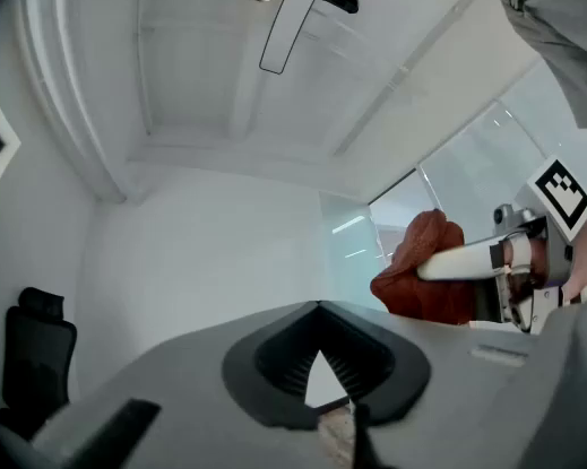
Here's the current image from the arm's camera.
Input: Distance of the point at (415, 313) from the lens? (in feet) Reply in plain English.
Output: 0.4ft, roughly.
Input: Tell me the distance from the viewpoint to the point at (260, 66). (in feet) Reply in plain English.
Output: About 4.5ft.
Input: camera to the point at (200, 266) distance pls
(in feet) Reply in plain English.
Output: Its depth is about 4.8ft.
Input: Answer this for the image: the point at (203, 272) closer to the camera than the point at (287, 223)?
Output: Yep
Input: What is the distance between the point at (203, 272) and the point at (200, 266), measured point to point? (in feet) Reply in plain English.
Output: It comes to 0.2ft.
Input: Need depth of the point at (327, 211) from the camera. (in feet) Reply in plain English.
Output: The camera is 7.4ft from the point at (327, 211).
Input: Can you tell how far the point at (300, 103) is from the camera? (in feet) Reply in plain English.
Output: Around 5.9ft.
